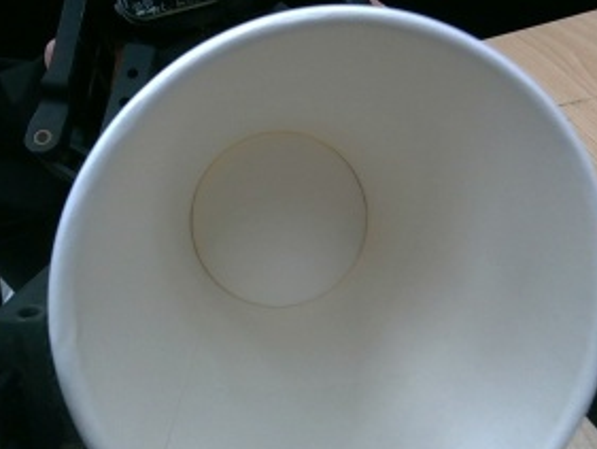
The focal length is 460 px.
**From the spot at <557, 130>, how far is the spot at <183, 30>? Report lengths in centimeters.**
12.0 cm

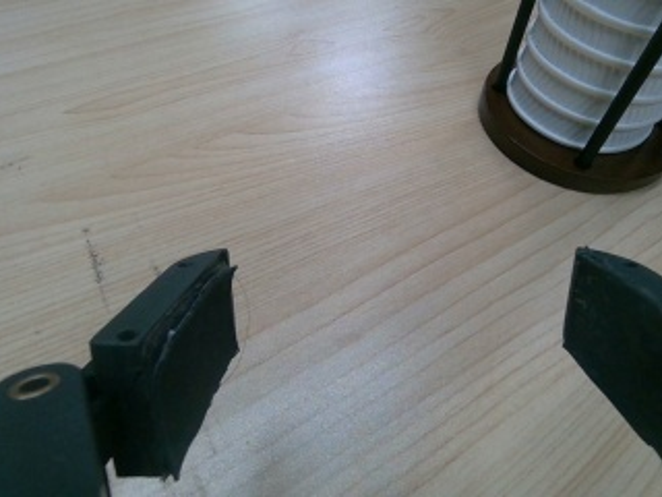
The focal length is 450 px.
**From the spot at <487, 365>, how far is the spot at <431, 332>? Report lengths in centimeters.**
2.4 cm

